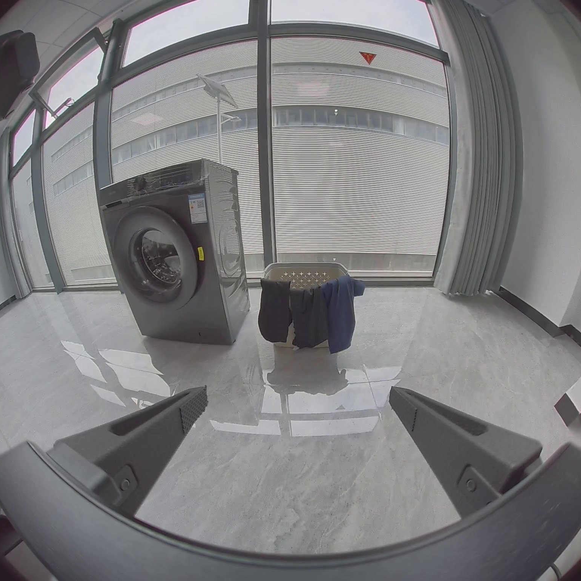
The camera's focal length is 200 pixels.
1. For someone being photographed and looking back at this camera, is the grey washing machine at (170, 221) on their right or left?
Right
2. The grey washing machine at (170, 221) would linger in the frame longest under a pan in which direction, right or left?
Left
